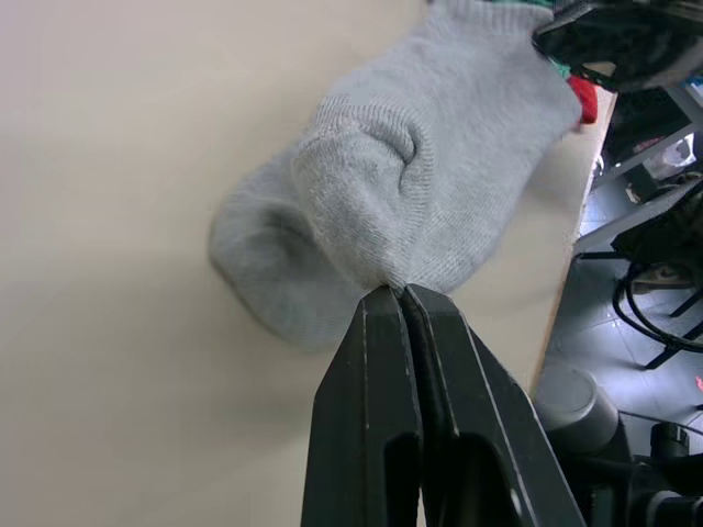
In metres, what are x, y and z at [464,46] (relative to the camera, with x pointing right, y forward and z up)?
(0.047, 0.178, 0.090)

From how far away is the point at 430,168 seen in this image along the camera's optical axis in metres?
0.12

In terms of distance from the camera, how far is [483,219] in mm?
140

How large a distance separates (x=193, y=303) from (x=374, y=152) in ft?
0.24

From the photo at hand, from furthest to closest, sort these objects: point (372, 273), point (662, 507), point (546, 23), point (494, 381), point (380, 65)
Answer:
point (662, 507) → point (546, 23) → point (380, 65) → point (372, 273) → point (494, 381)

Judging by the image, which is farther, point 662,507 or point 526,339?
point 662,507

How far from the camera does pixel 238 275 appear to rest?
14.5 cm

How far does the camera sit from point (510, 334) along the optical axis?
0.20 m

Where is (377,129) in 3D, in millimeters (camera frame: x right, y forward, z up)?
(6, 108, 34)

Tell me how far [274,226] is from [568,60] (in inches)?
6.42

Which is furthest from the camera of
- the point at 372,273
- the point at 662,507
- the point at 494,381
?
the point at 662,507

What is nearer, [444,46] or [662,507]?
[444,46]

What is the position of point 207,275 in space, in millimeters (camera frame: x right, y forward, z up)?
(-47, 139, -4)

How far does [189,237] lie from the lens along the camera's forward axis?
0.14 metres

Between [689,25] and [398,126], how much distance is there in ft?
0.57

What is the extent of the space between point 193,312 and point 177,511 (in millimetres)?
54

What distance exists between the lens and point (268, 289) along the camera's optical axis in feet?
0.48

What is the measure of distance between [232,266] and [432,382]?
9.6 centimetres

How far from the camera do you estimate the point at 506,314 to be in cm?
20.4

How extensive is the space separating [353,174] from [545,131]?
5.41 inches

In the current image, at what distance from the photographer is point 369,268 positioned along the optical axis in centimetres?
9.2

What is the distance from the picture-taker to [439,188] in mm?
130

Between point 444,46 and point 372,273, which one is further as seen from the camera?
point 444,46
